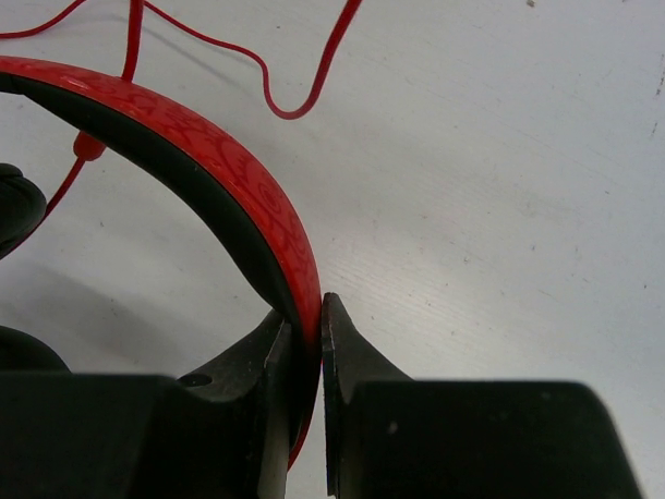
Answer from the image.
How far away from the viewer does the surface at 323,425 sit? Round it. 26 cm
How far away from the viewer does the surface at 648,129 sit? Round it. 31 cm
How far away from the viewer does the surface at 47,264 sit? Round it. 26 cm
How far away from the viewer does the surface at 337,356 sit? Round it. 10 cm
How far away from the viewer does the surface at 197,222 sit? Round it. 27 cm
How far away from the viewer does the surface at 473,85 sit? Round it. 30 cm
